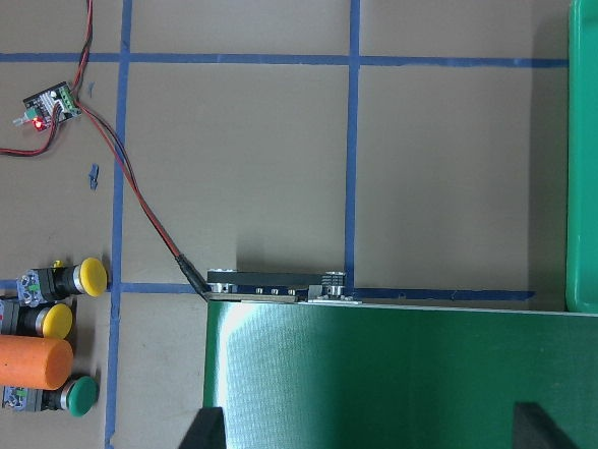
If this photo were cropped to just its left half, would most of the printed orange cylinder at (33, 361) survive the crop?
yes
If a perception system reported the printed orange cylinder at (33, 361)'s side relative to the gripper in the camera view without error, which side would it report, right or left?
left
